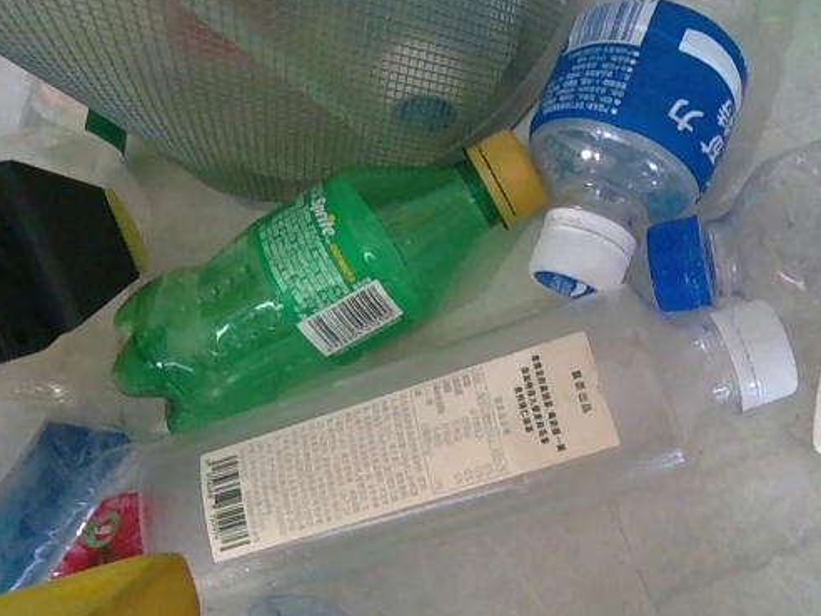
Prompt: If someone meant to list the blue-labelled bottle near (x=641, y=89) and the green Sprite bottle near (x=301, y=296) from right to left but mistakenly went left to right, which would they name first, the blue-labelled bottle near (x=641, y=89) or the green Sprite bottle near (x=301, y=296)?
Response: the green Sprite bottle

Prompt: If the image is covered over from the top downward, is the blue-labelled bottle near (x=641, y=89) hidden before the long white-labelled bottle near (x=416, y=446)?
Response: yes

Prompt: Does moving the green Sprite bottle near (x=301, y=296) leftward, as the camera sees it, eat into the gap between it and the blue-labelled bottle near (x=641, y=89)?
Response: no

Prompt: If you spun the picture half a turn, which of the long white-labelled bottle near (x=416, y=446) or the blue-labelled bottle near (x=641, y=89) would sit higher in the frame?
Response: the long white-labelled bottle

